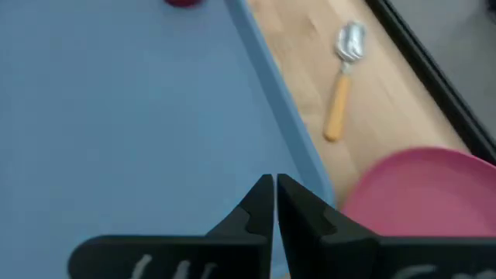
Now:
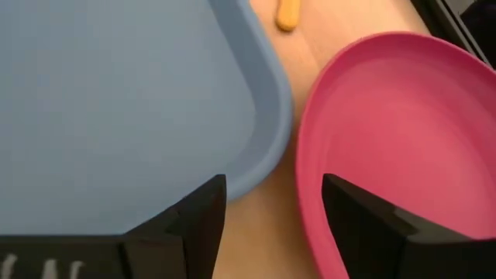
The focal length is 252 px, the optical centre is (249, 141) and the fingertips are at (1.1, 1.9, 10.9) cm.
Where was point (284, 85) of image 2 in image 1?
[326, 178]
